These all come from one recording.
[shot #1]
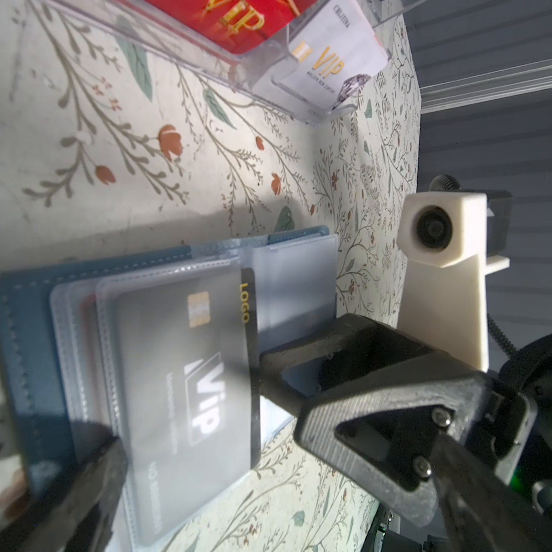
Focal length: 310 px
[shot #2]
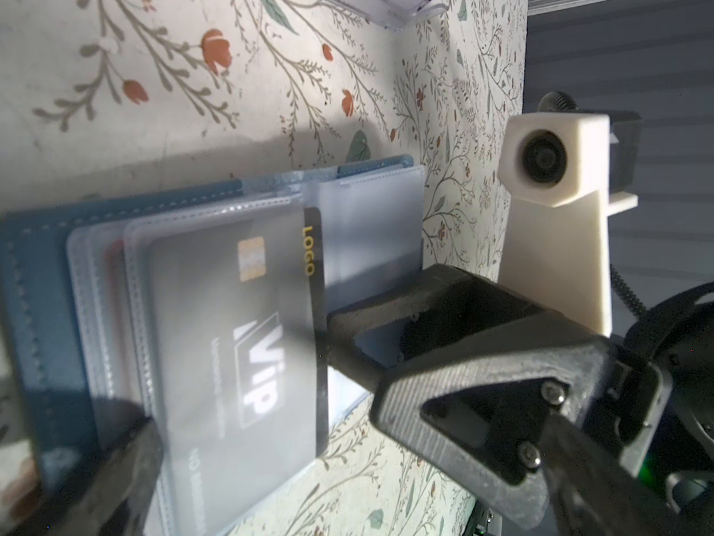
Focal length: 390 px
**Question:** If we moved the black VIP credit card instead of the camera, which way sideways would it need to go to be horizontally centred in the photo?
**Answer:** Right.

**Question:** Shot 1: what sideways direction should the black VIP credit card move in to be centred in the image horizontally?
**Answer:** Right.

